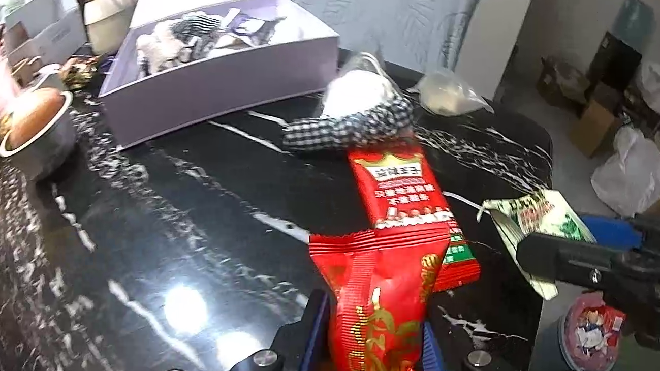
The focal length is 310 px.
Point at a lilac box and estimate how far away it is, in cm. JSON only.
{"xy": [142, 109], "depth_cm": 19.9}
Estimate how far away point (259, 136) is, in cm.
23.7
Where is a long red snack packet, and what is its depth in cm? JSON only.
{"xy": [379, 274], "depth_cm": 10.0}
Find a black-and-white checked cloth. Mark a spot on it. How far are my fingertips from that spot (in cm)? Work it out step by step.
Where the fingertips would meet: pixel (368, 299), depth ~ 13.1 cm
Black-and-white checked cloth: pixel (385, 121), depth ~ 21.3 cm
Forward = object depth - fingertip depth = 21.3 - 13.1 = 8.2 cm
Right of the fingertips ~ 1.2 cm
Down from the fingertips ~ -10.3 cm
Distance = sqrt(forward**2 + right**2 + down**2) = sqrt(8.2**2 + 1.2**2 + (-10.3)**2) = 13.2 cm
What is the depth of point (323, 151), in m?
0.227
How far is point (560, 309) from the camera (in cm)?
96.7
